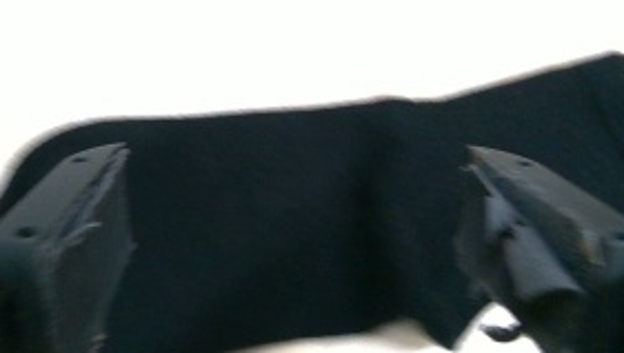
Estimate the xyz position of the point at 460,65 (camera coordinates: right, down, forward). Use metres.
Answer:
(0.059, -0.045, 0.202)

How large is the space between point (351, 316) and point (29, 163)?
0.119 meters

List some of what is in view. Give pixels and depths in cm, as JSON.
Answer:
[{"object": "sock", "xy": [269, 240], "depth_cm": 16.0}]

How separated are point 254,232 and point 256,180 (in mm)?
18

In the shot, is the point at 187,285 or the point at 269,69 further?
the point at 269,69

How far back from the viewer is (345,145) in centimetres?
17.7

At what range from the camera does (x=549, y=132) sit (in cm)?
19.8

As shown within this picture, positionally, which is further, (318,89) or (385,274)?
(318,89)

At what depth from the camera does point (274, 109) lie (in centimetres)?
17.8

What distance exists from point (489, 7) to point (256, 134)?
4.74 inches

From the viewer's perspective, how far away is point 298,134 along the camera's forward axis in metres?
0.176

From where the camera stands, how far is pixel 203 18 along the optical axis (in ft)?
0.611

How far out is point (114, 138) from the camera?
0.530 ft

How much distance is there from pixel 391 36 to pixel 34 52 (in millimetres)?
141

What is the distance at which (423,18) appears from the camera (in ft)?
0.677

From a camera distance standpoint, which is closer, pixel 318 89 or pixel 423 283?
pixel 423 283

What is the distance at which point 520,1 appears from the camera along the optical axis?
0.220 metres

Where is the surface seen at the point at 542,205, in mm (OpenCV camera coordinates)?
(37, 5, 84)
